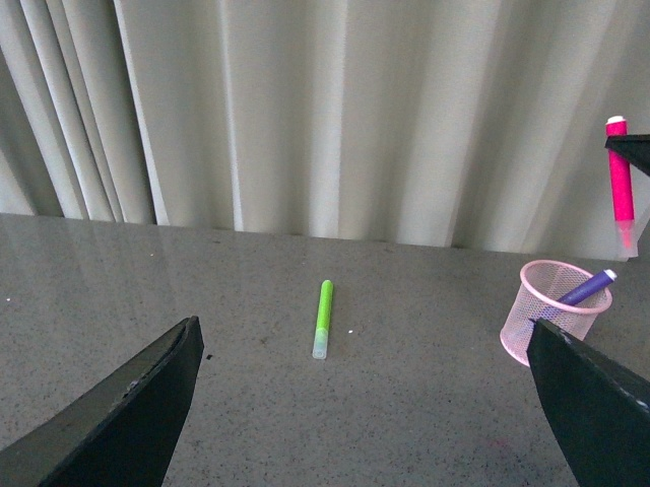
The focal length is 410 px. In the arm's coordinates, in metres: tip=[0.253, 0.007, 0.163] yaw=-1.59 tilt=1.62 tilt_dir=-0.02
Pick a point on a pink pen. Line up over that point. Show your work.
Pink pen: at (616, 126)
Going straight down, the gripper lands: below the image
Error right in the image ~ 0.215 m
Error up in the image ~ 0.238 m
Image right, in the arm's axes = (cos(yaw), sin(yaw)) = (cos(-1.59), sin(-1.59)) = (-0.019, -1.000)
Image up, in the arm's axes = (-sin(yaw), cos(yaw)) = (1.000, -0.019)
Move = error right * image right + error up * image up = 0.215 * (-0.019, -1.000) + 0.238 * (1.000, -0.019) = (0.234, -0.220) m
New position = tip + move = (0.253, 0.007) + (0.234, -0.220) = (0.487, -0.213) m
Distance to move = sqrt(0.234**2 + (-0.220)**2) = 0.321 m
Lined up before the move (within 0.02 m)? 0.321 >= 0.02, so no
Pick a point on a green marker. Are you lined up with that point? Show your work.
Green marker: at (319, 352)
Going straight down, the gripper lands: below the image
Error right in the image ~ -0.008 m
Error up in the image ~ 0.273 m
Image right, in the arm's axes = (cos(yaw), sin(yaw)) = (cos(-1.59), sin(-1.59)) = (-0.019, -1.000)
Image up, in the arm's axes = (-sin(yaw), cos(yaw)) = (1.000, -0.019)
Move = error right * image right + error up * image up = -0.008 * (-0.019, -1.000) + 0.273 * (1.000, -0.019) = (0.273, 0.003) m
New position = tip + move = (0.253, 0.007) + (0.273, 0.003) = (0.526, 0.010) m
Distance to move = sqrt(0.273**2 + 0.003**2) = 0.273 m
Lined up (within 0.02 m)? 0.273 >= 0.02, so no
